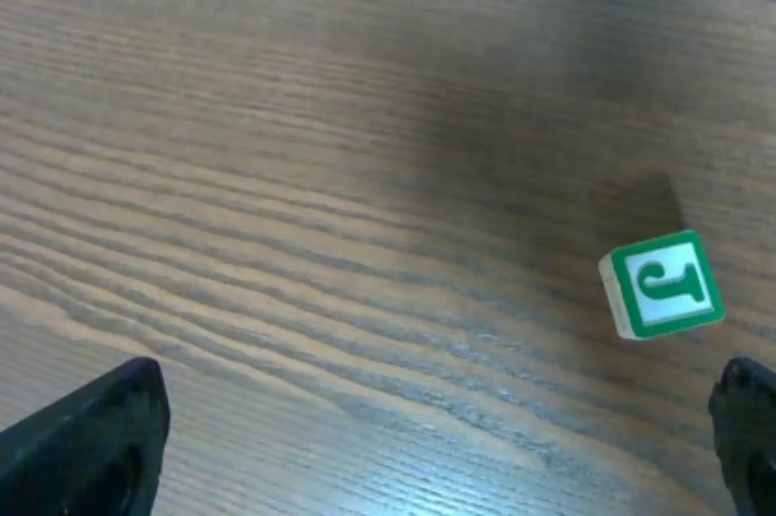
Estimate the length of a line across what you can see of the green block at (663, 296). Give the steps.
Physical span ≈ 3.0 cm
Edges: (648, 240), (673, 332)
Apparent span = √((673 - 648)² + (332 - 240)²) = 95 px
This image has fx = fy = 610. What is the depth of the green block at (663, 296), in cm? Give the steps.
Depth = focal length · physical span / apparent span = 610 · 3.0 / 95 = 19.3 cm
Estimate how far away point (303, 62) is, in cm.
26.5
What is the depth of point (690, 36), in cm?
24.5
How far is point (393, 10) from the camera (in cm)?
26.5
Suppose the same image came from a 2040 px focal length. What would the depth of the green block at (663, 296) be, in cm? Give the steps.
Depth = focal length · physical span / apparent span = 2040 · 3.0 / 95 = 64.4 cm
